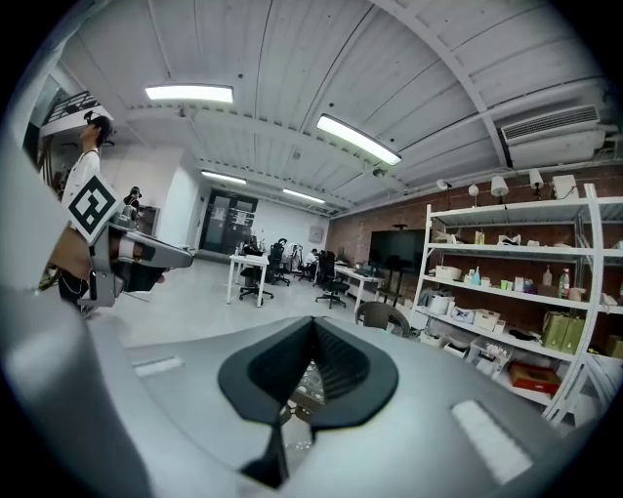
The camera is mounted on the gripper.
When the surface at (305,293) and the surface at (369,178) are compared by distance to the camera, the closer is the surface at (369,178).
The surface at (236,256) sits 2.19m from the camera.
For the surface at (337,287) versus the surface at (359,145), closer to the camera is the surface at (359,145).
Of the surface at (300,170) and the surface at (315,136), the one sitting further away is the surface at (300,170).
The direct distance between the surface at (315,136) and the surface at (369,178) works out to 1.53m.
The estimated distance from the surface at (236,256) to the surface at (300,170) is 2.39m.
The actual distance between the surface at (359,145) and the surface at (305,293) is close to 3.21m.
